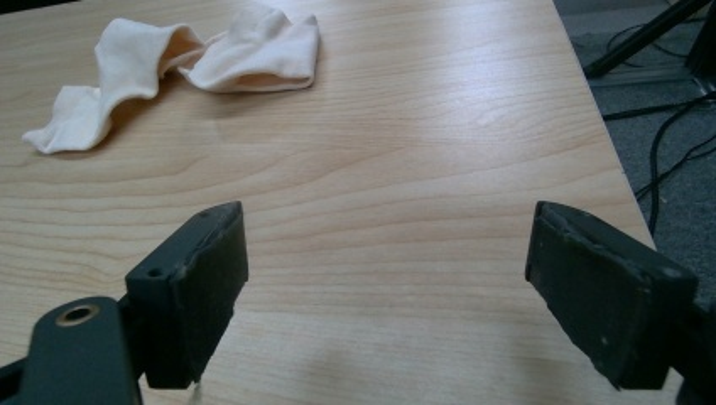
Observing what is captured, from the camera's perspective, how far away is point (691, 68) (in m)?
1.149

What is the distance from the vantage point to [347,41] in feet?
0.864

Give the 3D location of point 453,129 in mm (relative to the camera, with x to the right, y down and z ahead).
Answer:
(46, -35, 177)

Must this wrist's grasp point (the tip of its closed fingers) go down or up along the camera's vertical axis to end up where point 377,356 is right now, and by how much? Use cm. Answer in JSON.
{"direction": "down", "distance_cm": 4.2}

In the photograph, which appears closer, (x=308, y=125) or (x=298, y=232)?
(x=298, y=232)

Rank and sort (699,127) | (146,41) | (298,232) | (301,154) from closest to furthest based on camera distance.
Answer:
1. (298,232)
2. (301,154)
3. (146,41)
4. (699,127)

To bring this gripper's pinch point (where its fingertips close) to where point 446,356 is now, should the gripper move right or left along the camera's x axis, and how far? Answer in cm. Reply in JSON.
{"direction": "right", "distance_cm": 1.8}

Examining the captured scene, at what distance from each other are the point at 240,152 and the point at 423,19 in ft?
0.537

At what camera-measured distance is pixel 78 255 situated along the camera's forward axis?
0.172 m

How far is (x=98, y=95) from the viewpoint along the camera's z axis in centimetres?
28.2

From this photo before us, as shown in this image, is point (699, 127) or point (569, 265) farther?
point (699, 127)

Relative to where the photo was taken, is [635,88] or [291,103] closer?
[291,103]

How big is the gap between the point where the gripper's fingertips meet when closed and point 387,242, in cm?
3.1

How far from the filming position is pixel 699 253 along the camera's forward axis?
807mm

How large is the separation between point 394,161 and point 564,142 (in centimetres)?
7.4

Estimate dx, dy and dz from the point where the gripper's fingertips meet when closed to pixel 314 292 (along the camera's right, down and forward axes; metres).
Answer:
(-0.024, 0.027, 0.022)

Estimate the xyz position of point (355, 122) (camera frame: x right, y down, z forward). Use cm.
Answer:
(-0.1, -4.3, 19.7)

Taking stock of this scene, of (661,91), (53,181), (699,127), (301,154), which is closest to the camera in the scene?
(301,154)

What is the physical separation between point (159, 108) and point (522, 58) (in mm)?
236

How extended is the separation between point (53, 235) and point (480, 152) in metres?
0.215

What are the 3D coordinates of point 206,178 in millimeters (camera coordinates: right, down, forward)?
(-78, -13, 191)

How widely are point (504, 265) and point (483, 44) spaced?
15.5 cm

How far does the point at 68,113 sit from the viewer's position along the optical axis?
0.898 feet

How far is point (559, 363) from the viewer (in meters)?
0.104

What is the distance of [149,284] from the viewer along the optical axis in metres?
0.061

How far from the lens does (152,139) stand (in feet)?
0.749

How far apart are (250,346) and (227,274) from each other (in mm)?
54
